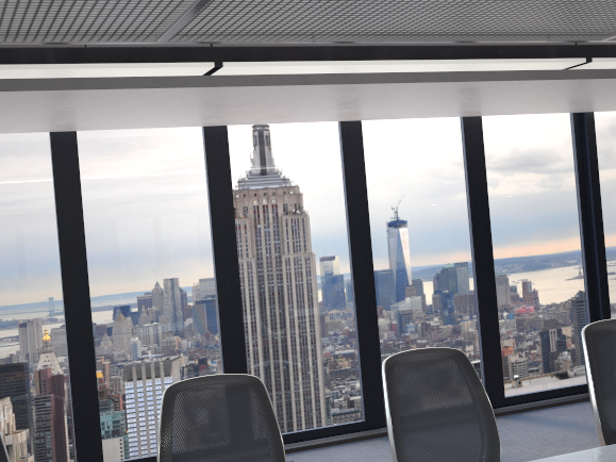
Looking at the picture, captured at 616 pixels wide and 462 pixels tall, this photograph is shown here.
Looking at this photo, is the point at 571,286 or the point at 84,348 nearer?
the point at 84,348

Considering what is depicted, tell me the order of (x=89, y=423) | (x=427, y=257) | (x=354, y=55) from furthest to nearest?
(x=427, y=257) > (x=89, y=423) > (x=354, y=55)

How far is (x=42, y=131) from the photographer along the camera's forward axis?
6.52m

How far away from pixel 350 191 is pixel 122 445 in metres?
2.66

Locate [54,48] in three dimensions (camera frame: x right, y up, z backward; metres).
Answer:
(-1.05, 0.75, -3.89)

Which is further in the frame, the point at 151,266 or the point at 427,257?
the point at 427,257

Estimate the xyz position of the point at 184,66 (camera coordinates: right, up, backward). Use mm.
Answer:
(-536, 713, -4088)

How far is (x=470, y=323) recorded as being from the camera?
26.5 ft

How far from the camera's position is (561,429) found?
7.36 m

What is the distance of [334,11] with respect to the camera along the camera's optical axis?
2685 millimetres

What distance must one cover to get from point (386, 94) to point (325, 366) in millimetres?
2469

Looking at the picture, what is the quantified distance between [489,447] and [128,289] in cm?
378

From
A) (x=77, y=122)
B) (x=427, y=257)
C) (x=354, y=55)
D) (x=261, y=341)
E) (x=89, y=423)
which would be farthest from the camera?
(x=427, y=257)

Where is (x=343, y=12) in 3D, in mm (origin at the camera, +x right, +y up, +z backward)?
(101, 627, -2706)

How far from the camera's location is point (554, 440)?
277 inches

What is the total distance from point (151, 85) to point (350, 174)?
9.33 feet

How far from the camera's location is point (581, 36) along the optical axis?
11.1ft

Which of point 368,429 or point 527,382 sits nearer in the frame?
point 368,429

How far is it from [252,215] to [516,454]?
2.64m

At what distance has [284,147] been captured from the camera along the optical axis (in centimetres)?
748

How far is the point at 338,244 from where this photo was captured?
763 centimetres

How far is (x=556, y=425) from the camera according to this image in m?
7.52

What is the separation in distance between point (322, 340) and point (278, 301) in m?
0.49
